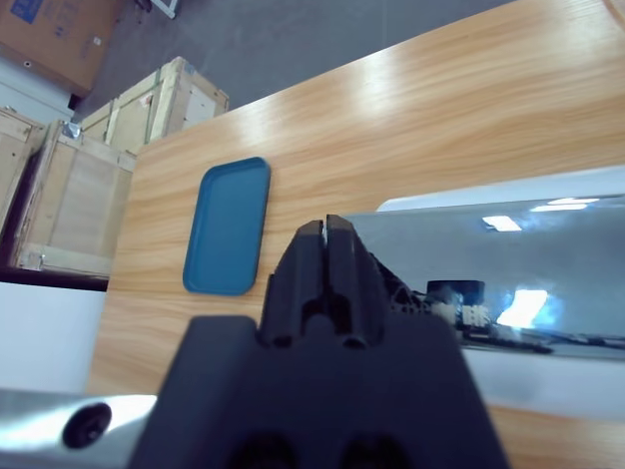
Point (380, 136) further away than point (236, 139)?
No
